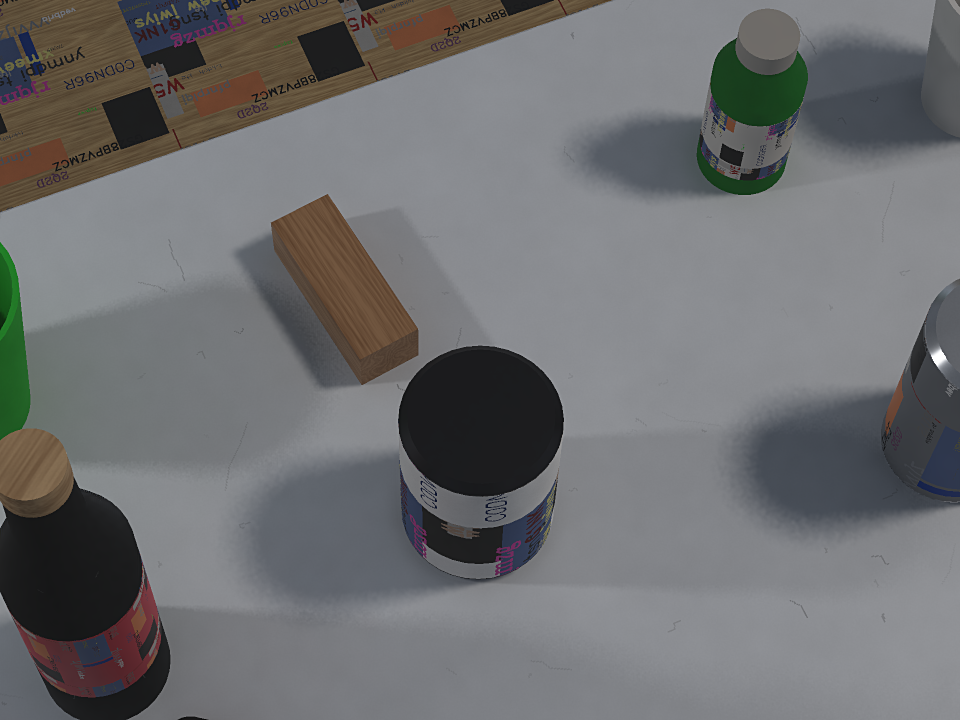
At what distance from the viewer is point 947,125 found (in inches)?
47.26

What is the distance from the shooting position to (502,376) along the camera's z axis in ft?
3.331

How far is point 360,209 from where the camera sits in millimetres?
1180

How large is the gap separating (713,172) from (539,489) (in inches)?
9.69

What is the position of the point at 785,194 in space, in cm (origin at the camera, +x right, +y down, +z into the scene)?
(16.0, -8.7, 118.8)

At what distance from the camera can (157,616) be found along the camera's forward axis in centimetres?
101.8

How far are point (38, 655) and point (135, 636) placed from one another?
0.141 ft

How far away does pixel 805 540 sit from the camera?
3.612 ft

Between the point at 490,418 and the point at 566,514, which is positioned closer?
the point at 490,418

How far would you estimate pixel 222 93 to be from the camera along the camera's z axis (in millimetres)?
2260

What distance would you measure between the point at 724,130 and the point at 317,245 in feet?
0.700

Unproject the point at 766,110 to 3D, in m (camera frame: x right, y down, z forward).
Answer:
(0.141, -0.123, 1.116)

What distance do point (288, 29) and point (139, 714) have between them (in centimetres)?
133.8

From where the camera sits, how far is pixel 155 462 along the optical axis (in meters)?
1.113

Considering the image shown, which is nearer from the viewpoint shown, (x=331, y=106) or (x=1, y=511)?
(x=1, y=511)

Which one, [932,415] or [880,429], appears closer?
[932,415]

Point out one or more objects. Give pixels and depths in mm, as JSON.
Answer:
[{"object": "bottle", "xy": [753, 105], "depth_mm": 1115}]

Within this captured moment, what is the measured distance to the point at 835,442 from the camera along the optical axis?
1125 millimetres
